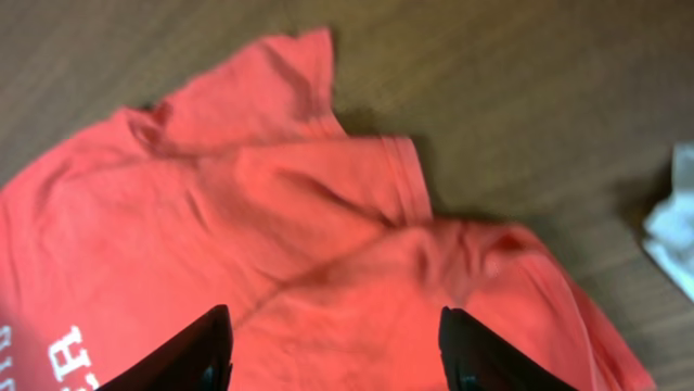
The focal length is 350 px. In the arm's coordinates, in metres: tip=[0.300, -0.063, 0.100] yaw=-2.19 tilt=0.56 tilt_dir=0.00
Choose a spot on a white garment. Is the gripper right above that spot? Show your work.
White garment: at (668, 244)
Spot straight below the gripper: (412, 260)
Error right in the picture ≈ 0.111 m
Error up in the picture ≈ 0.015 m
Picture right, in the arm's axes = (cos(yaw), sin(yaw)) = (cos(-2.19), sin(-2.19)) = (-0.580, -0.814)
Picture up, in the arm's axes = (-sin(yaw), cos(yaw)) = (0.814, -0.580)
Move = error right · picture right + error up · picture up = 0.111 · (-0.580, -0.814) + 0.015 · (0.814, -0.580) = (-0.052, -0.099) m
Goal = tip + move = (0.300, -0.063) + (-0.052, -0.099) = (0.248, -0.162) m
Length of the move = √((-0.052)² + (-0.099)²) = 0.112 m
Lined up (within 0.02 m)? 0.112 ≥ 0.02, so no
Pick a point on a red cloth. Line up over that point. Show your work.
Red cloth: at (213, 201)
Spot straight below the gripper: (412, 260)
Error right in the picture ≈ -0.143 m
Error up in the picture ≈ 0.033 m
Picture right, in the arm's axes = (cos(yaw), sin(yaw)) = (cos(-2.19), sin(-2.19)) = (-0.580, -0.814)
Picture up, in the arm's axes = (-sin(yaw), cos(yaw)) = (0.814, -0.580)
Move = error right · picture right + error up · picture up = -0.143 · (-0.580, -0.814) + 0.033 · (0.814, -0.580) = (0.110, 0.097) m
Goal = tip + move = (0.300, -0.063) + (0.110, 0.097) = (0.410, 0.034) m
Length of the move = √(0.110² + 0.097²) = 0.147 m
Lined up to begin with (within 0.02 m)? 0.147 ≥ 0.02, so no
